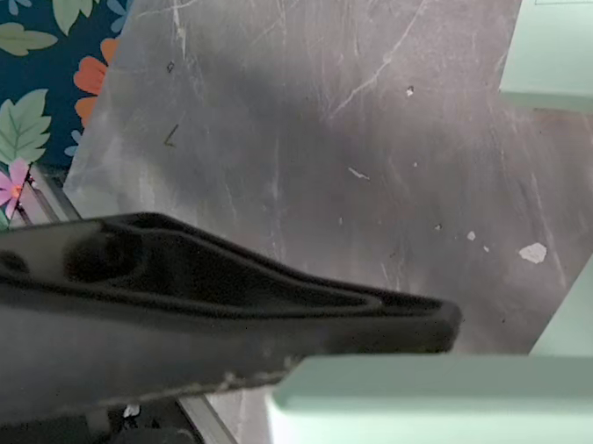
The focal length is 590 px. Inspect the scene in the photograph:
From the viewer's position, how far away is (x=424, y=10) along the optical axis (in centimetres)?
33.3

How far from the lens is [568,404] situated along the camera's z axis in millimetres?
62

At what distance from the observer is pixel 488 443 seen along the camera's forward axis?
6.4 cm

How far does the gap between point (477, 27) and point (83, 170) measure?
0.429 metres

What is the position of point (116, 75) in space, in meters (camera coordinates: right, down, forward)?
(-0.145, -0.115, 0.614)

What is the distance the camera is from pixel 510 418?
63 millimetres

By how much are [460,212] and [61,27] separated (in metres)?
0.510

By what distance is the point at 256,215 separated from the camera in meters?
0.412

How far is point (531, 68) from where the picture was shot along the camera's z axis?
237 mm

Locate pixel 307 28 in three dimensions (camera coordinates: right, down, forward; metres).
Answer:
(0.013, -0.114, 0.412)

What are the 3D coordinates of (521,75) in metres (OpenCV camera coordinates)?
(0.094, -0.057, 0.240)

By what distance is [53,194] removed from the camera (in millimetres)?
670

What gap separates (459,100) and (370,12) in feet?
0.308

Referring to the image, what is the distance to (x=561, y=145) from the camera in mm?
249

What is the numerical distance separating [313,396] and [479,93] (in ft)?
0.818

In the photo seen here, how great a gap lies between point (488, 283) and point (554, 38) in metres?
0.102

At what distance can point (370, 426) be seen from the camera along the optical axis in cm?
6.9
